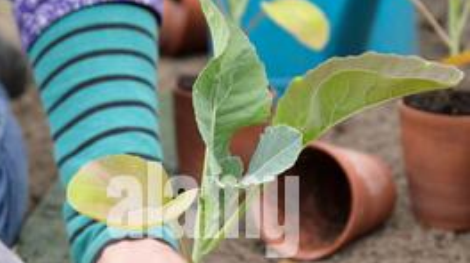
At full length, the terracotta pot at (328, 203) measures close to 0.10 m.
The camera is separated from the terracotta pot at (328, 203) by 1.47 m.
